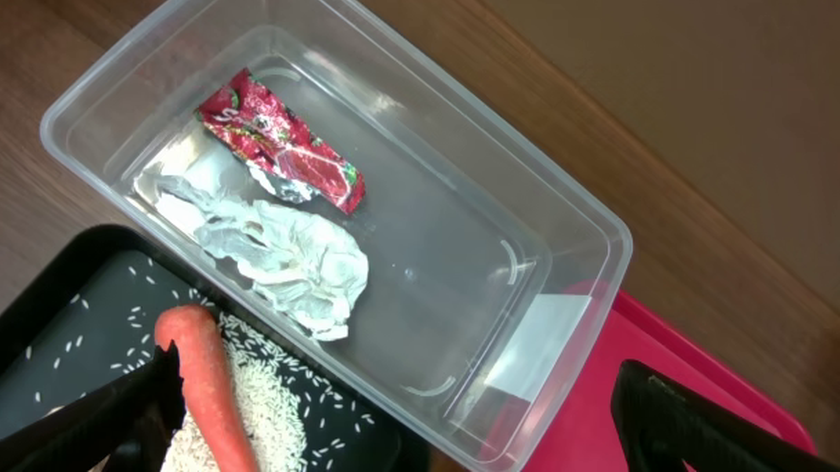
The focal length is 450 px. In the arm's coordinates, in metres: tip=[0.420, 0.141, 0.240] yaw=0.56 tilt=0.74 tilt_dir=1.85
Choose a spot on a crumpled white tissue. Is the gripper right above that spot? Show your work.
Crumpled white tissue: pixel (281, 251)
Going straight down, the gripper lands at: (325, 354)
Error right in the image ≈ -0.028 m
Error up in the image ≈ 0.066 m
Image right, in the arm's axes = (cos(yaw), sin(yaw)) = (cos(0.56), sin(0.56)) = (0.847, 0.531)
Image up, in the arm's axes = (-sin(yaw), cos(yaw)) = (-0.531, 0.847)
Move = error right * image right + error up * image up = -0.028 * (0.847, 0.531) + 0.066 * (-0.531, 0.847) = (-0.059, 0.041) m
New position = tip + move = (0.420, 0.141) + (-0.059, 0.041) = (0.361, 0.182) m
Length of the move = sqrt((-0.059)^2 + 0.041^2) = 0.072 m
Lined up (within 0.02 m)? 0.072 >= 0.02, so no
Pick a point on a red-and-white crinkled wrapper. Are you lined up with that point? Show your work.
Red-and-white crinkled wrapper: pixel (283, 149)
Going straight down, the gripper lands at: (325, 354)
Error right in the image ≈ -0.032 m
Error up in the image ≈ 0.149 m
Image right, in the arm's axes = (cos(yaw), sin(yaw)) = (cos(0.56), sin(0.56)) = (0.847, 0.531)
Image up, in the arm's axes = (-sin(yaw), cos(yaw)) = (-0.531, 0.847)
Move = error right * image right + error up * image up = -0.032 * (0.847, 0.531) + 0.149 * (-0.531, 0.847) = (-0.106, 0.109) m
New position = tip + move = (0.420, 0.141) + (-0.106, 0.109) = (0.314, 0.250) m
Length of the move = sqrt((-0.106)^2 + 0.109^2) = 0.152 m
Lined up (within 0.02 m)? 0.152 >= 0.02, so no
